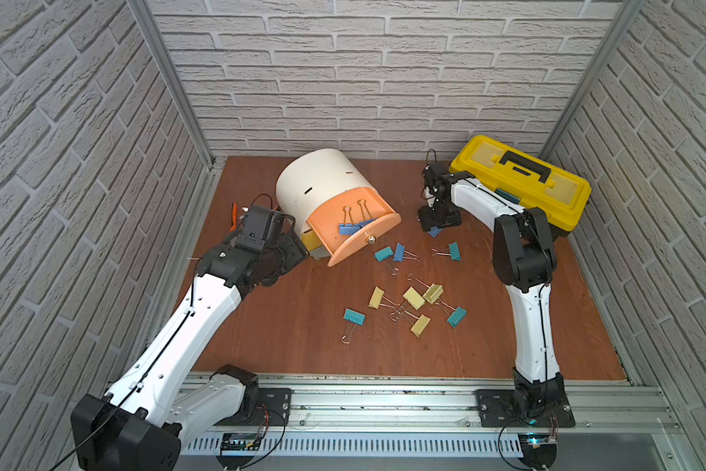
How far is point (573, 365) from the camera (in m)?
0.82
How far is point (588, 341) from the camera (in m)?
0.85
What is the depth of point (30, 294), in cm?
58.5
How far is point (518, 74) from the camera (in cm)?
101.7
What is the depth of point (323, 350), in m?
0.83
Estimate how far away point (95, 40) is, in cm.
72.3
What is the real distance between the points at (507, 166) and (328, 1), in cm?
64.6
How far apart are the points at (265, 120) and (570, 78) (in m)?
0.94
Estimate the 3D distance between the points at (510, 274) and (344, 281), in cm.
46.3
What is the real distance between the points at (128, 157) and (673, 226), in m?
1.23
